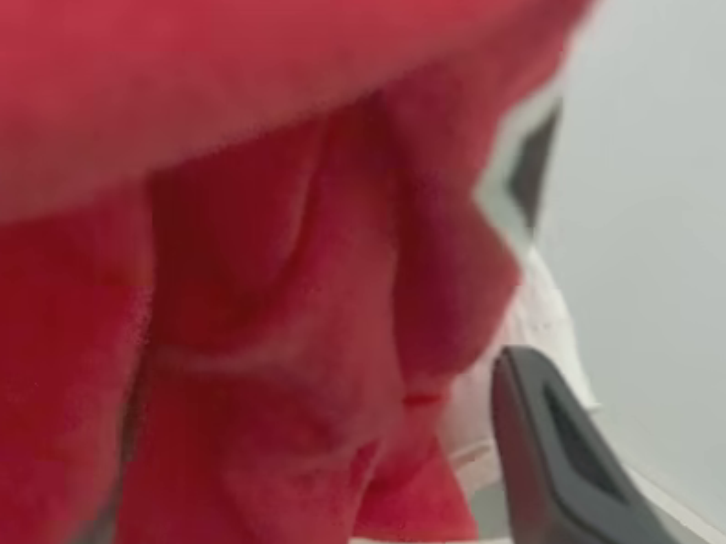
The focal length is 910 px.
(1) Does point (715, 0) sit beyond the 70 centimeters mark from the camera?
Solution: no
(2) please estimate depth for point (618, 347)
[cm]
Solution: About 68.0 centimeters from the camera.
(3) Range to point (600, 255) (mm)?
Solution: It's 666 millimeters away.
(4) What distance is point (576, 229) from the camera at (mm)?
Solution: Maybe 673 millimeters.
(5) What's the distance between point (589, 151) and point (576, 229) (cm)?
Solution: Close to 6.2 centimeters.
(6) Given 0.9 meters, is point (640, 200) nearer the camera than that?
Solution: yes
